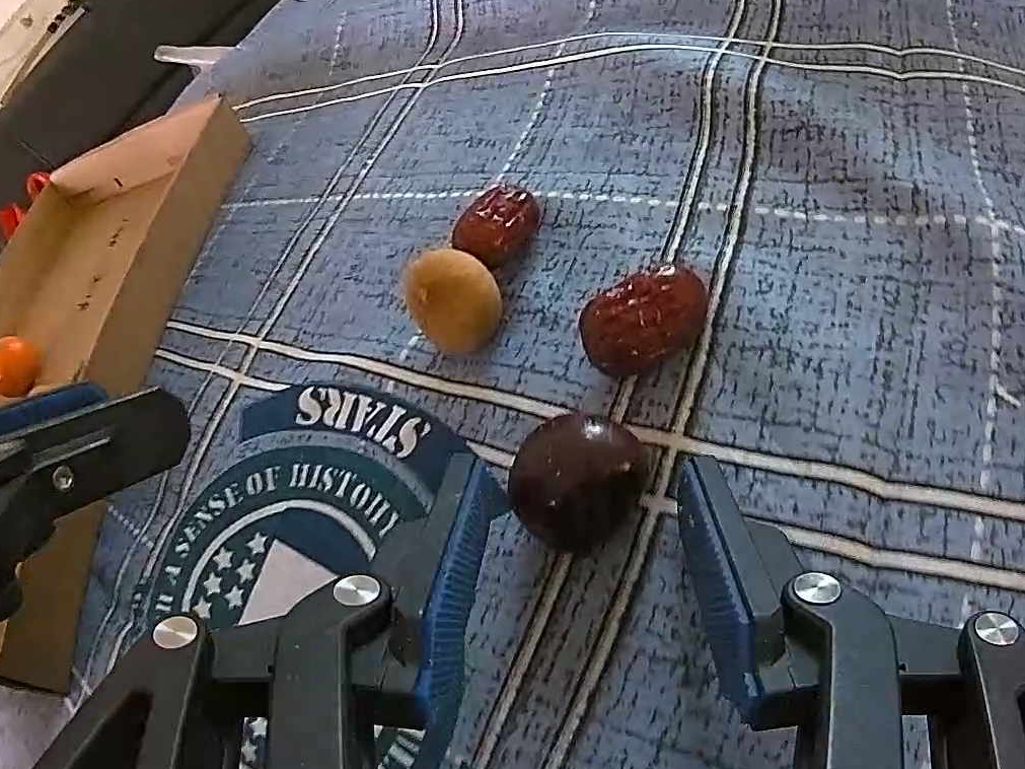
(1) Suppose the red date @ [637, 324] and the tan round fruit @ [450, 296] swapped positions. From the camera's view, which side of the tan round fruit @ [450, 296] would the red date sit on, right or left?
Solution: left
(2) If this image were projected onto a thin screen and watched from in front of the screen, would the tan round fruit @ [450, 296] appear to the left or right of the red date?
Solution: left
(3) If the camera were level and pointing due south, would the blue plaid cloth @ [1019, 210] be toward the west or east?
Solution: west
(4) Pushing the blue plaid cloth @ [1019, 210] from its right side in the image, would it travel toward the middle or the edge of the photo?
Solution: the middle
